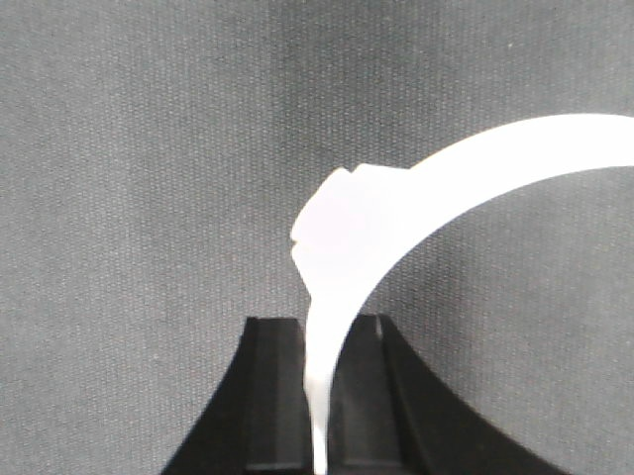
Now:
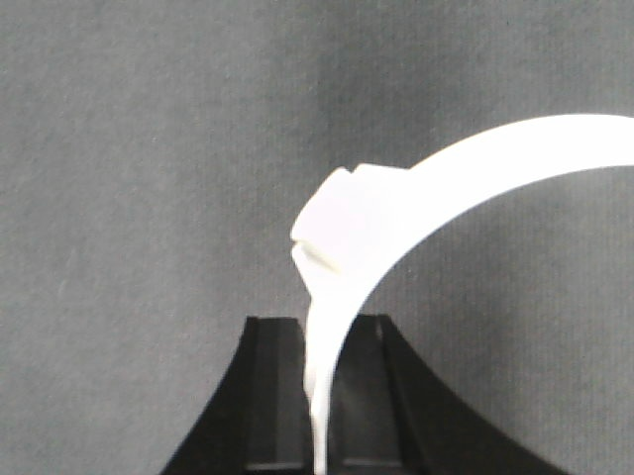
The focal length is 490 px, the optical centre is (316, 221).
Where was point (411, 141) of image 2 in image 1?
[370, 31]
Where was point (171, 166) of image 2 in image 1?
[95, 60]
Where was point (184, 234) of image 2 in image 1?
[115, 139]
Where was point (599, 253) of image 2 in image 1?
hidden
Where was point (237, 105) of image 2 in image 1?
out of view
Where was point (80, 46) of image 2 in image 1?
out of view
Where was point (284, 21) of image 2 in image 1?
out of view
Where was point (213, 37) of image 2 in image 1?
out of view
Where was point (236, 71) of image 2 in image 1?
out of view
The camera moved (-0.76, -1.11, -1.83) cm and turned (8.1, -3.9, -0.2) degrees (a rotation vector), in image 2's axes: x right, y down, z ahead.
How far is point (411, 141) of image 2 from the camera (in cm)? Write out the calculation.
Match in image 1: (370, 31)
Lens distortion: small
Without the rotation = (370, 31) rotated by (-8.1, 3.9, 0.2) degrees = (402, 106)
Parallax in y = 106 − 141 = -35 px
Pixels from centre = 106 − 221 = -115 px
Depth = (focal length × move down − pixels from centre × move ahead) ÷ parallax = (490 × (-1.11) − (-115) × (-1.83)) ÷ (-35) = (-543.9 − 210.45) ÷ (-35) = -754.35 ÷ (-35) = 21.6 cm
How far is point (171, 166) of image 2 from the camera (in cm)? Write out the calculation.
Match in image 1: (95, 60)
Lens distortion: small
Without the rotation = (95, 60) rotated by (-8.1, 3.9, 0.2) degrees = (141, 136)
Parallax in x = 141 − 171 = -30 px
Pixels from centre = 141 − 316 = -175 px
Depth = (focal length × move right − pixels from centre × move ahead) ÷ parallax = (490 × (-0.76) − (-175) × (-1.83)) ÷ (-30) = (-372.4 − 320.25) ÷ (-30) = -692.65 ÷ (-30) = 23.1 cm
